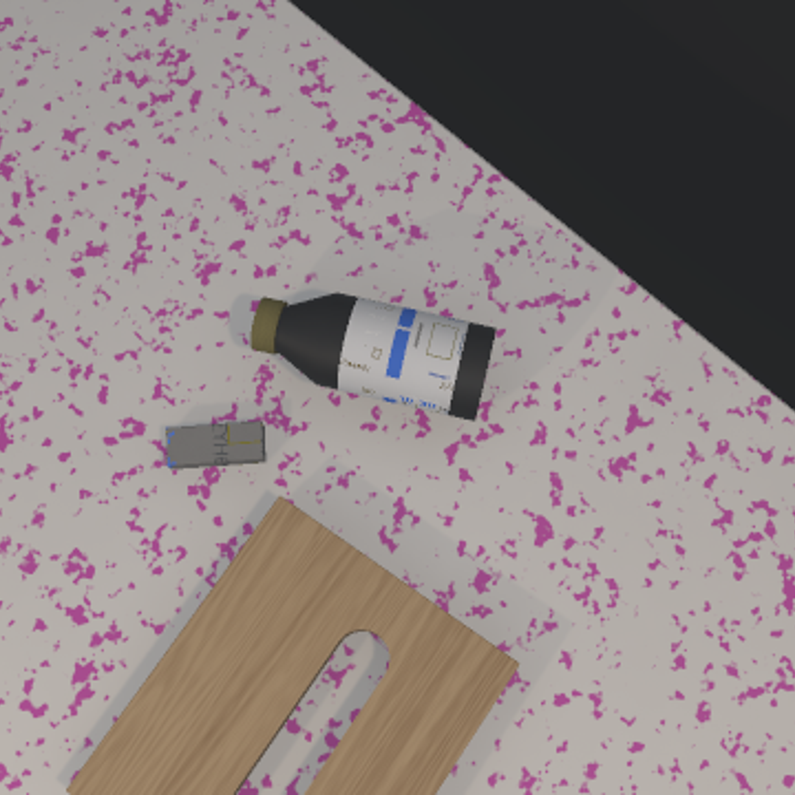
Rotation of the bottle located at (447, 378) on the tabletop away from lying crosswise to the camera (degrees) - 13 degrees
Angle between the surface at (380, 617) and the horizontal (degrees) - 1 degree
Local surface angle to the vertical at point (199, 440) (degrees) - 90 degrees
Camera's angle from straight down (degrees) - 15 degrees
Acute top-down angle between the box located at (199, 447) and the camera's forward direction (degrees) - 88 degrees
